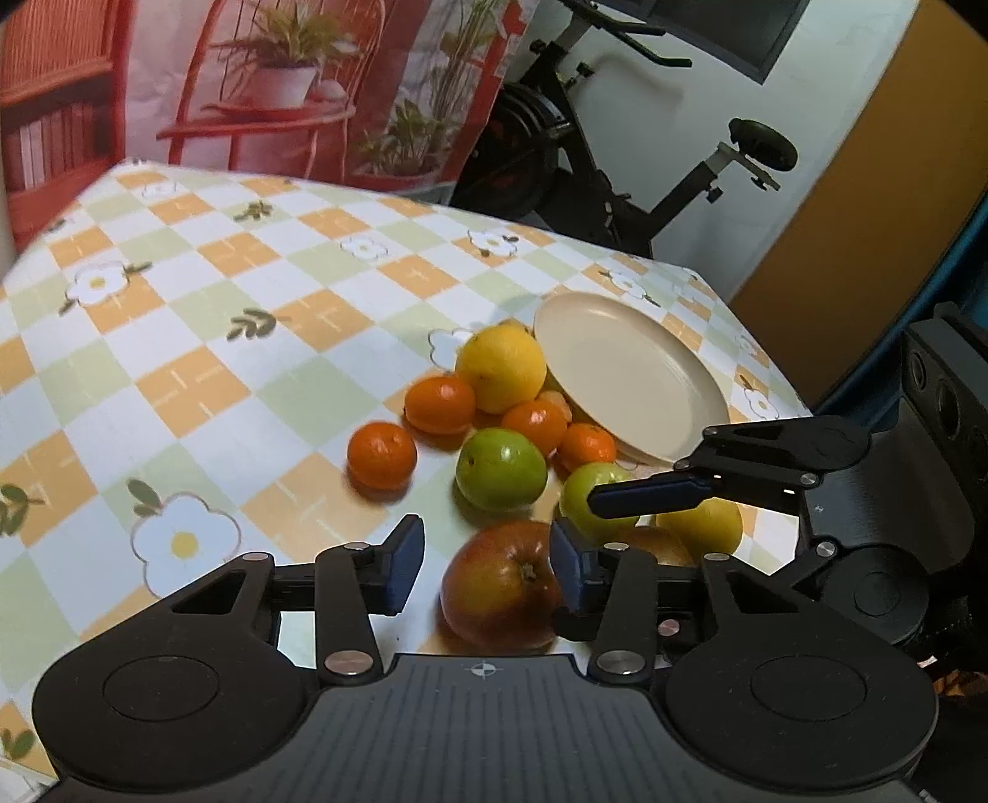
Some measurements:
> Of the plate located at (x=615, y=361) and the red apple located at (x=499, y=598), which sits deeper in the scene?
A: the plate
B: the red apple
A
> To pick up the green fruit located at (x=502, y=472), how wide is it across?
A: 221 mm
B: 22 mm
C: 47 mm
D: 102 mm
C
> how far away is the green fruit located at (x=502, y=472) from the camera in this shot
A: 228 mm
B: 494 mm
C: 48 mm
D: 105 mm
A
